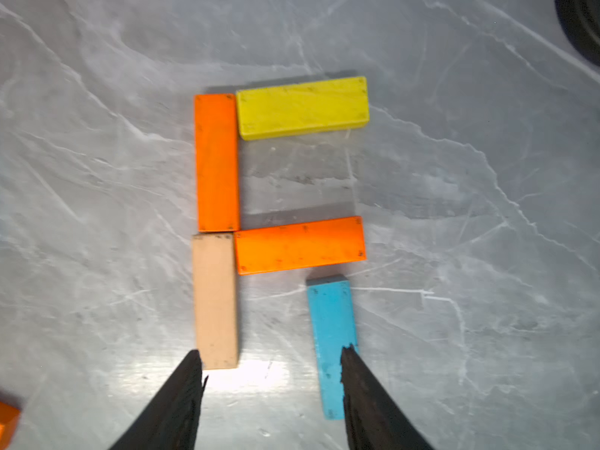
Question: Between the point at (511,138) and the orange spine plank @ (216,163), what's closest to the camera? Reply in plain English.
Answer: The nearer one is the orange spine plank @ (216,163).

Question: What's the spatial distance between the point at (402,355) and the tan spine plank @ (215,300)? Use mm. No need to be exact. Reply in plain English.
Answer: Best guess: 146mm.

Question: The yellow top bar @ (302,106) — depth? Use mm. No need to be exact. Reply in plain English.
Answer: It's roughly 175mm from the lens.

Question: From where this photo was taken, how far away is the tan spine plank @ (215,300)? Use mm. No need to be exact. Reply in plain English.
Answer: Maybe 174mm.

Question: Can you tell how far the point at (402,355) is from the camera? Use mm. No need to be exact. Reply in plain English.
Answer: About 203mm from the camera.

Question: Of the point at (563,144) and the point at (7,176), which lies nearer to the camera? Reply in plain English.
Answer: The nearer one is the point at (7,176).

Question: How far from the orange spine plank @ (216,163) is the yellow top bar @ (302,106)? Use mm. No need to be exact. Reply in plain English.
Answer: Close to 70mm.

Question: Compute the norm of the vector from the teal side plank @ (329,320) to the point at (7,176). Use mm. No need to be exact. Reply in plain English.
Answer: About 264mm, straight-line.

